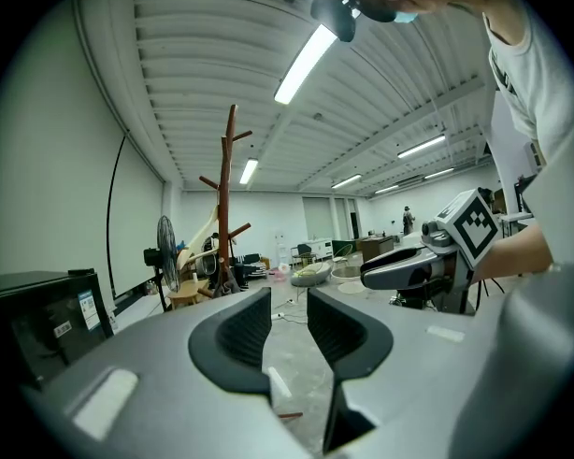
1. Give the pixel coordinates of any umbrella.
I can't tell, because I don't see any umbrella.
